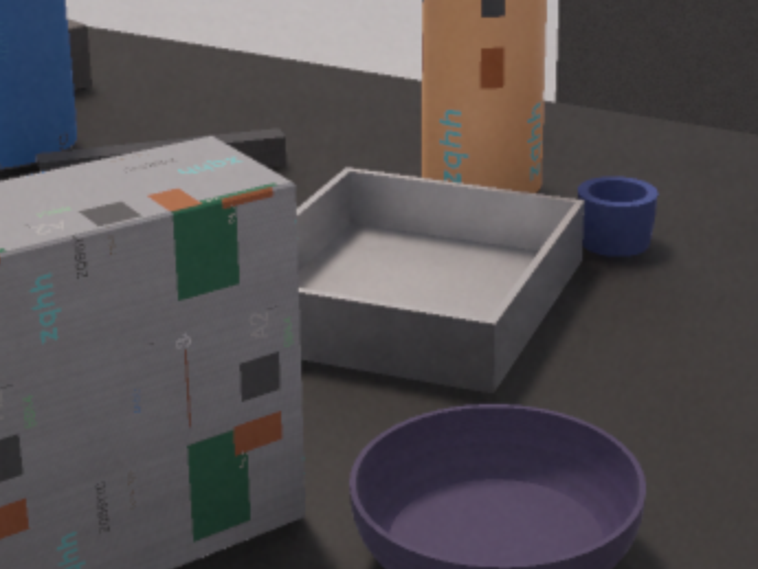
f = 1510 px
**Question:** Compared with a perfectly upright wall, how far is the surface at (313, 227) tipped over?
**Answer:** 0°.

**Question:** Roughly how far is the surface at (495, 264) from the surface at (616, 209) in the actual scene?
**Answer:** 53 mm.

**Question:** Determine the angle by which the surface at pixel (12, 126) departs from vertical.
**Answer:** 0°.

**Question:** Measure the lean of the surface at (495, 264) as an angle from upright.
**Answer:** 90°.

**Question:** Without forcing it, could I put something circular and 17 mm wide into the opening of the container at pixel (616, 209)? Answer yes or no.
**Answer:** Yes.

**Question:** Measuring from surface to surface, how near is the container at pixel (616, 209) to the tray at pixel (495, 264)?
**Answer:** 8 mm.

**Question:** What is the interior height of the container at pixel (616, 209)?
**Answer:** 17 mm.

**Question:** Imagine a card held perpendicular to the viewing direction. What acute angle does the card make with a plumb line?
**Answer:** 25°.

